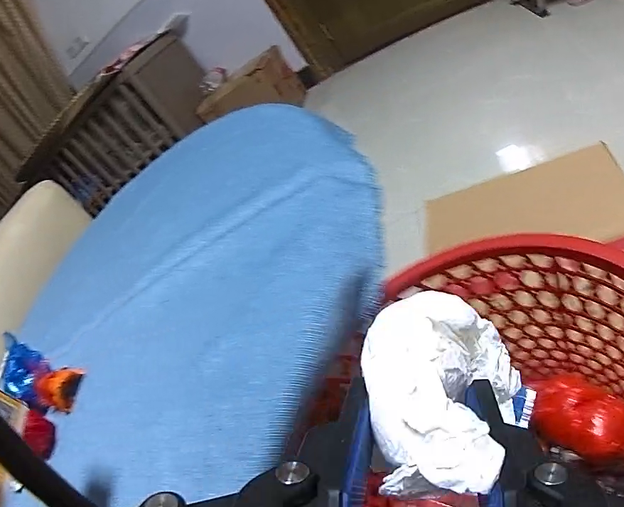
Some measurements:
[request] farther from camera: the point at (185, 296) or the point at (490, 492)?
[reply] point at (185, 296)
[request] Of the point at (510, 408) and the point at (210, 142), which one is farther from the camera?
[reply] point at (210, 142)
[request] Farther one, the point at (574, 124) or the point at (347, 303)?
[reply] point at (574, 124)
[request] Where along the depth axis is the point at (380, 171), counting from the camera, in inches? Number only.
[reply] 60.5
